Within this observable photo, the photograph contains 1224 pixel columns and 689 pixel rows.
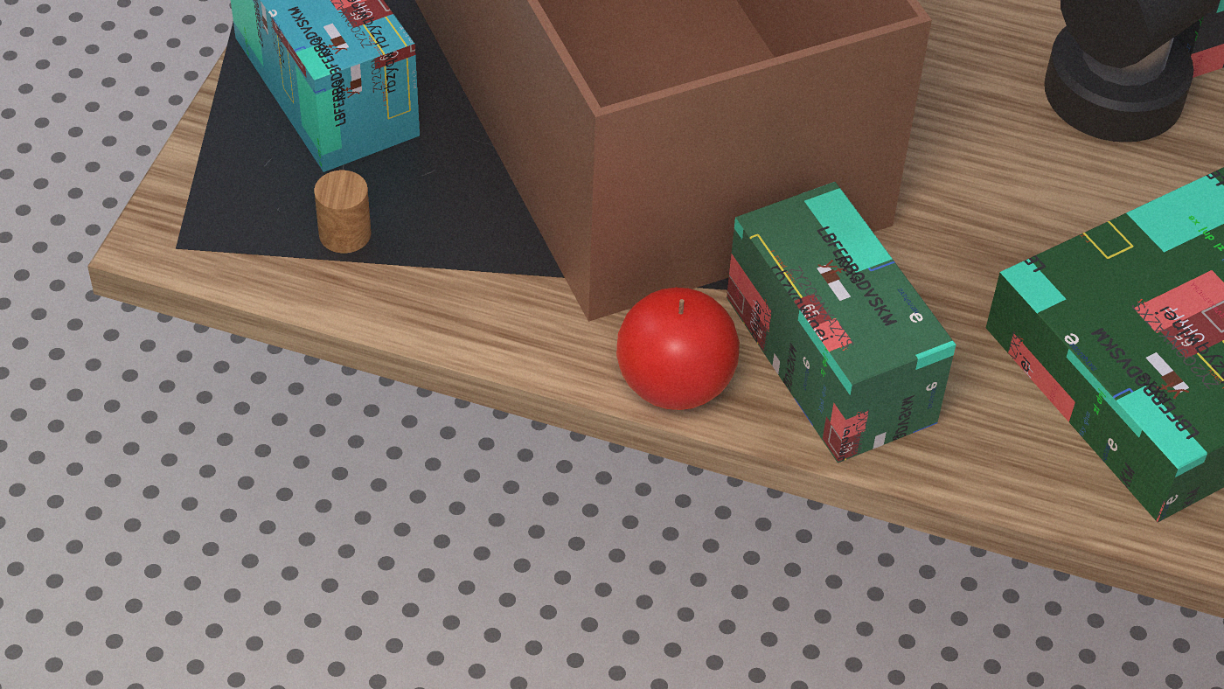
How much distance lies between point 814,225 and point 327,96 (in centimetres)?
30.0

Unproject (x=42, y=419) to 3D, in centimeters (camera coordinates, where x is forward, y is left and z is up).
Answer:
(229.3, 57.0, -7.5)

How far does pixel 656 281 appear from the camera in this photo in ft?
4.367

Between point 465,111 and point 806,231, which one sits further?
point 465,111

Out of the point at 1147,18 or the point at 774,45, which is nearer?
the point at 1147,18

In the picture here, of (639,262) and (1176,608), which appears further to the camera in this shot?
(1176,608)

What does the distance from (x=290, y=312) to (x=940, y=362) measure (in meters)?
0.376

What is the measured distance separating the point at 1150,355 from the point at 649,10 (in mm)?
421

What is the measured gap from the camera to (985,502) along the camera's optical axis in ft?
4.142

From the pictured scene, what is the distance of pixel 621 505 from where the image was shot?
2.249 metres

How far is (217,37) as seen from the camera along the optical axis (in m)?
2.638

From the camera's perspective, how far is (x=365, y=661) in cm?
213.1

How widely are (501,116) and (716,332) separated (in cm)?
21.8

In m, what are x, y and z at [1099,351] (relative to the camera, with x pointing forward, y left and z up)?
(1.264, -0.269, -0.004)

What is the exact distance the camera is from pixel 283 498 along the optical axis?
2.242 m

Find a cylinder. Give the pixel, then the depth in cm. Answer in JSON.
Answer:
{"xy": [343, 211], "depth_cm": 133.1}

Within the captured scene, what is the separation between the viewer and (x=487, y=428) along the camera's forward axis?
230.2 cm

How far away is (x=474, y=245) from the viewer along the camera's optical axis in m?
1.367
